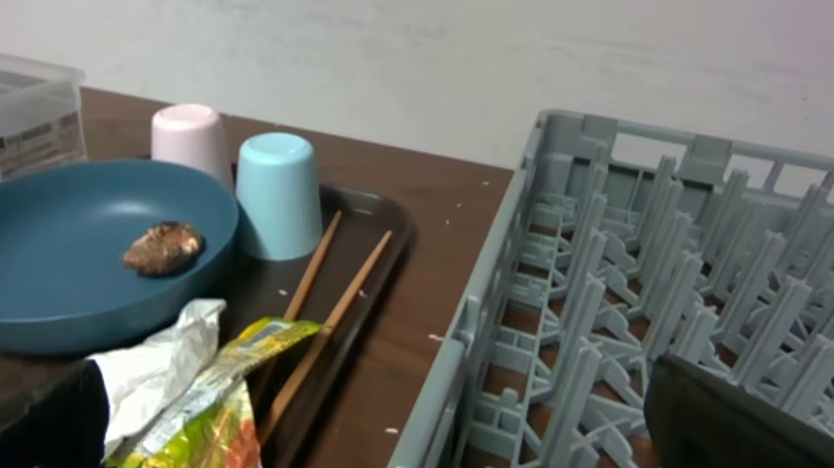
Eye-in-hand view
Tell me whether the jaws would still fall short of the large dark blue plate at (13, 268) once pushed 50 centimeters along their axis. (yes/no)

No.

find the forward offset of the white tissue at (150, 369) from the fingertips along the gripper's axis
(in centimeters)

13.6 centimeters.

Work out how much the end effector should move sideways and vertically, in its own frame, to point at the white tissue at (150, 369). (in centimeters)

Left by 11.7 centimeters, then down by 11.3 centimeters.

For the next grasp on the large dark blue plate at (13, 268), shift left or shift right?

Left.

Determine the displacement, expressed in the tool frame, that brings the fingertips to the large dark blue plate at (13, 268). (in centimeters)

Left by 26.4 centimeters, then down by 12.3 centimeters, then forward by 25.1 centimeters.

